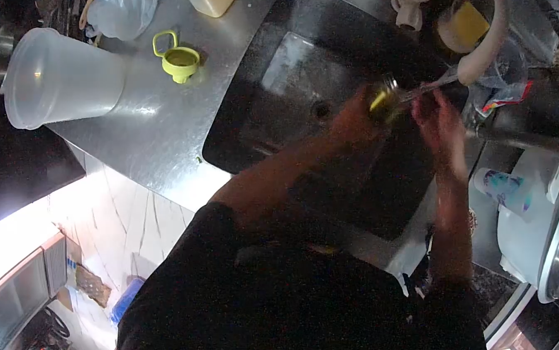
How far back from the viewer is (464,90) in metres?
0.430

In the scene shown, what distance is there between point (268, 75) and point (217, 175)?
42.5cm

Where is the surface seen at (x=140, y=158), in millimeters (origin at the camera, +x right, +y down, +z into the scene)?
(-295, -37, 482)

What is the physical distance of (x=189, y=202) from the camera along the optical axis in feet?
1.640

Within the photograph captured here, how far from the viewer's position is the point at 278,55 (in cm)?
74.8

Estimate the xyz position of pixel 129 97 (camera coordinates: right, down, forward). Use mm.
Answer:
(-314, -164, 448)

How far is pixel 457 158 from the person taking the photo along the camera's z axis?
309 mm

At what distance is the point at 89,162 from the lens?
1376 millimetres

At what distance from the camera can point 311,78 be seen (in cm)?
77.3

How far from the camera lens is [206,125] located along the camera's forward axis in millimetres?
463

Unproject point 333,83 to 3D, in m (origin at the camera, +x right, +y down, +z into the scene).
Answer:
(0.174, -0.298, 0.782)

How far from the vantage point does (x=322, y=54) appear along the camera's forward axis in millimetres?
761

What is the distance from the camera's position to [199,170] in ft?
1.589
